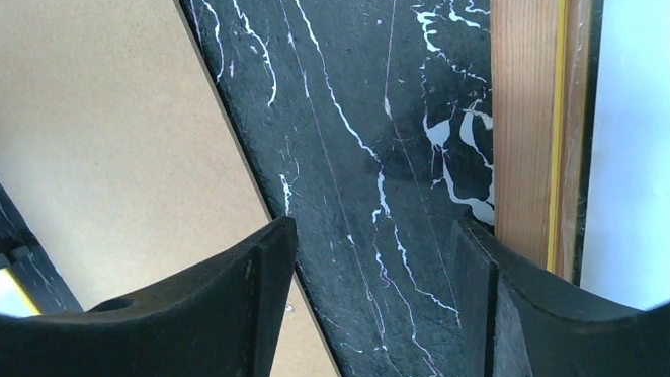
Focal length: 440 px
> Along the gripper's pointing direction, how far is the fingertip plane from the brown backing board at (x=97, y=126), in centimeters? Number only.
9.2
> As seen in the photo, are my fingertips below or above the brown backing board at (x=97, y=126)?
below
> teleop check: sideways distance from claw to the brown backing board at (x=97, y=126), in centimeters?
15.2 left
